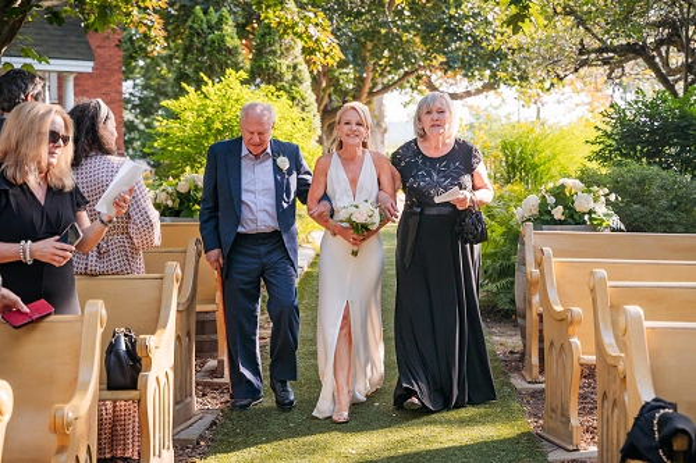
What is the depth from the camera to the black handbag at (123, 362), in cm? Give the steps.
Opposite edges: (123, 327), (123, 390)
Actual size parallel to the image plane ≈ 35.4 cm
Size in the image = 390 - 327 = 63 px
Focal length ≈ 970 px
Distance from the camera = focal length · actual size / size in the image = 970 · 35.4 / 63 = 545.0 cm
